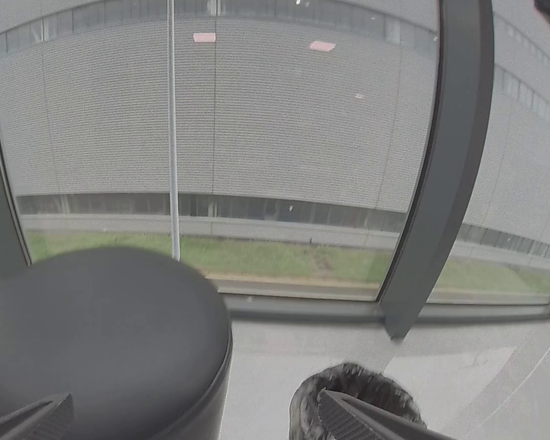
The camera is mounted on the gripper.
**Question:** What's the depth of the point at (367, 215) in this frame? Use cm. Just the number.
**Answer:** 85.4

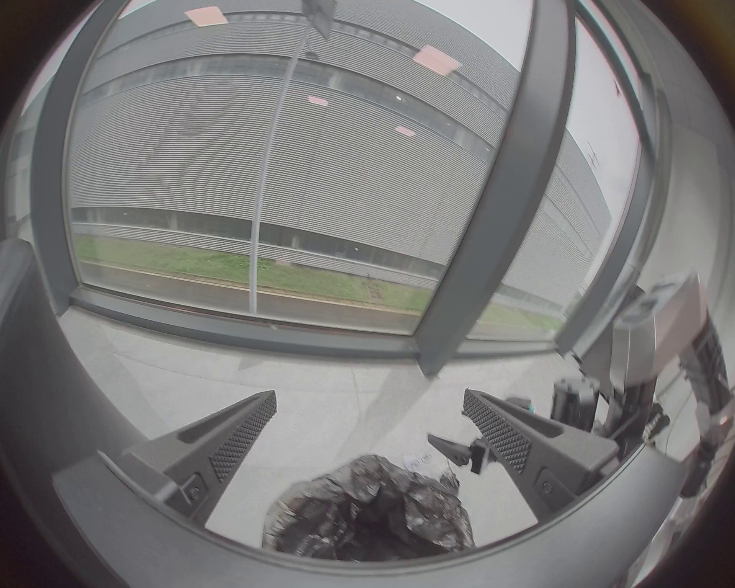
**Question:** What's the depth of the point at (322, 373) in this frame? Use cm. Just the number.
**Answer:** 54.6

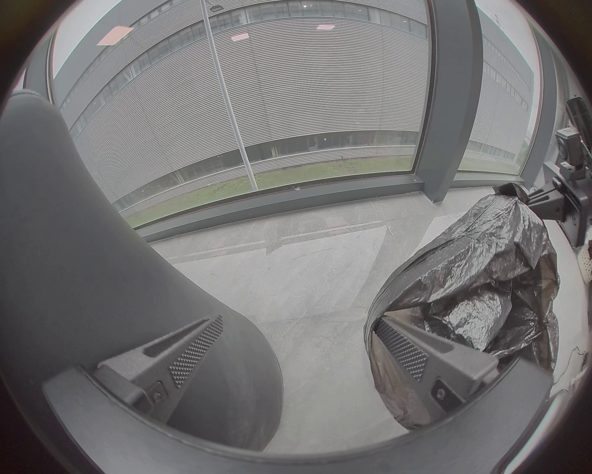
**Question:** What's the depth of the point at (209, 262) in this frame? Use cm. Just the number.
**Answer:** 45.1

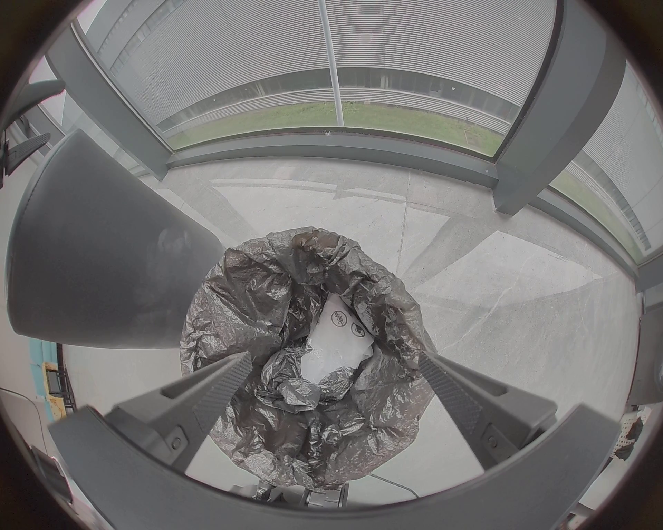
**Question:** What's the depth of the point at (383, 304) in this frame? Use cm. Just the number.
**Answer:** 15.1

